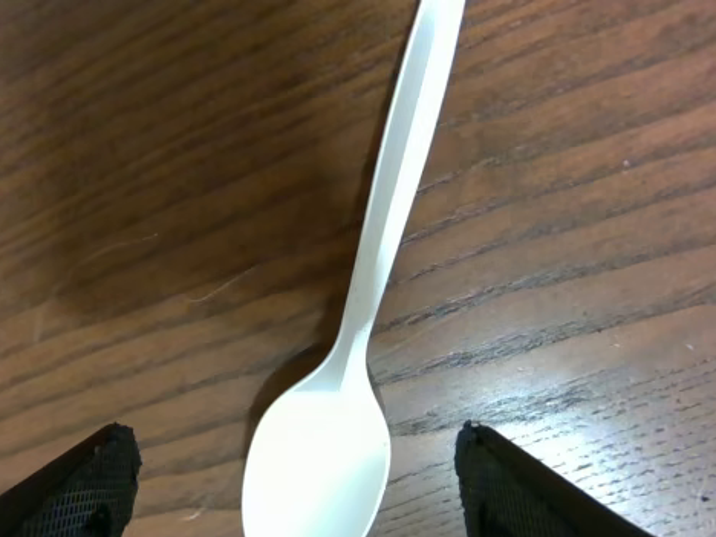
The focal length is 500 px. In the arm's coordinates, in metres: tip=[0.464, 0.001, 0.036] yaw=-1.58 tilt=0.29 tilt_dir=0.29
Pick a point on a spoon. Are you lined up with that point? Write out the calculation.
Spoon: at (315, 473)
Where the gripper would land: (299, 382)
Gap right in the picture ~ 0.004 m
Gap up in the picture ~ -0.025 m
Picture right, in the arm's axes = (cos(yaw), sin(yaw)) = (cos(-1.58), sin(-1.58)) = (-0.009, -1.000)
Picture up, in the arm's axes = (-sin(yaw), cos(yaw)) = (1.000, -0.009)
Move = gap right * picture right + gap up * picture up = 0.004 * (-0.009, -1.000) + (-0.025) * (1.000, -0.009) = (-0.025, -0.004) m
Goal = tip + move = (0.464, 0.001) + (-0.025, -0.004) = (0.439, -0.003) m
Distance to move = sqrt((-0.025)**2 + (-0.004)**2) = 0.025 m
Lined up (within 0.02 m)? 0.025 >= 0.02, so no
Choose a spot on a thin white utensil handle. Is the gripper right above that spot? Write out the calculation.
Thin white utensil handle: at (421, 81)
Where the gripper would land: (299, 382)
Gap right in the picture ~ 0.027 m
Gap up in the picture ~ 0.075 m
Picture right, in the arm's axes = (cos(yaw), sin(yaw)) = (cos(-1.58), sin(-1.58)) = (-0.009, -1.000)
Picture up, in the arm's axes = (-sin(yaw), cos(yaw)) = (1.000, -0.009)
Move = gap right * picture right + gap up * picture up = 0.027 * (-0.009, -1.000) + 0.075 * (1.000, -0.009) = (0.075, -0.028) m
Goal = tip + move = (0.464, 0.001) + (0.075, -0.028) = (0.539, -0.027) m
Distance to move = sqrt(0.075**2 + (-0.028)**2) = 0.080 m
Lined up (within 0.02 m)? 0.080 >= 0.02, so no
